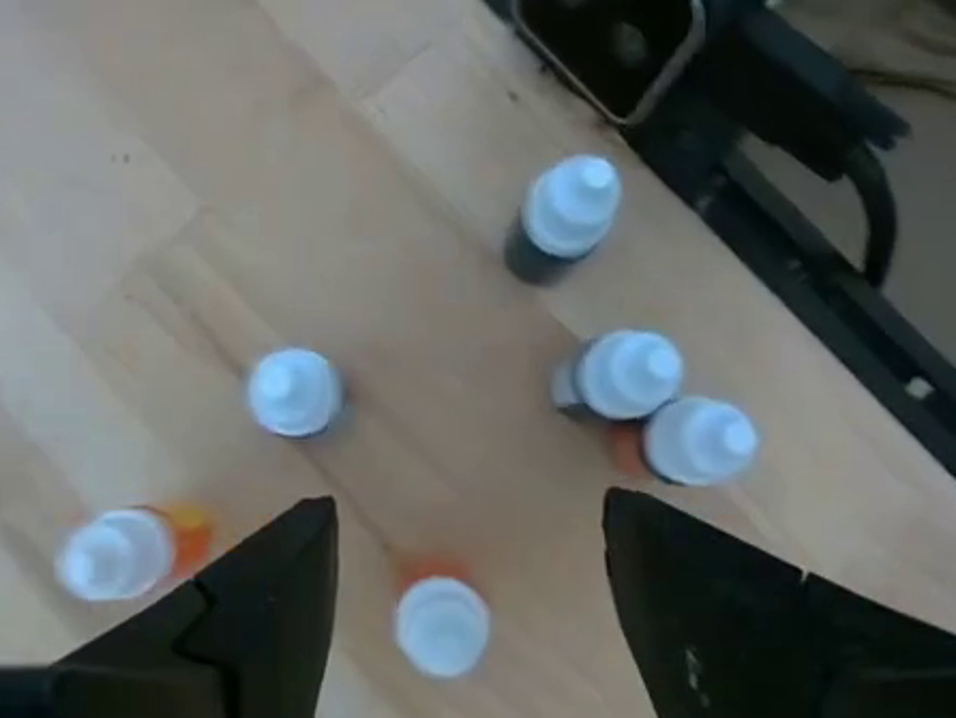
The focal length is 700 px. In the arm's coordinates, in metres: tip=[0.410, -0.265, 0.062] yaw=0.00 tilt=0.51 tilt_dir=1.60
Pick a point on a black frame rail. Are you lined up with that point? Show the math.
Black frame rail: at (826, 275)
Spot straight below the gripper: (448, 508)
Offset right in the picture ≈ 0.094 m
Offset up in the picture ≈ 0.057 m
Picture right, in the arm's axes = (cos(yaw), sin(yaw)) = (cos(0.00), sin(0.00)) = (1.000, 0.000)
Picture up, in the arm's axes = (-sin(yaw), cos(yaw)) = (0.000, 1.000)
Move = offset right * picture right + offset up * picture up = 0.094 * (1.000, 0.000) + 0.057 * (0.000, 1.000) = (0.094, 0.057) m
Goal = tip + move = (0.410, -0.265) + (0.094, 0.057) = (0.504, -0.208) m
Distance to move = sqrt(0.094^2 + 0.057^2) = 0.110 m
Lined up (within 0.02 m)? 0.110 >= 0.02, so no
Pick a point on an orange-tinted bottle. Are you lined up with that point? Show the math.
Orange-tinted bottle: at (444, 624)
Spot straight below the gripper: (448, 508)
Offset right in the picture ≈ -0.003 m
Offset up in the picture ≈ -0.021 m
Picture right, in the arm's axes = (cos(yaw), sin(yaw)) = (cos(0.00), sin(0.00)) = (1.000, 0.000)
Picture up, in the arm's axes = (-sin(yaw), cos(yaw)) = (0.000, 1.000)
Move = offset right * picture right + offset up * picture up = -0.003 * (1.000, 0.000) + (-0.021) * (0.000, 1.000) = (-0.003, -0.021) m
Goal = tip + move = (0.410, -0.265) + (-0.003, -0.021) = (0.407, -0.286) m
Distance to move = sqrt((-0.003)^2 + (-0.021)^2) = 0.021 m
Lined up (within 0.02 m)? 0.021 >= 0.02, so no
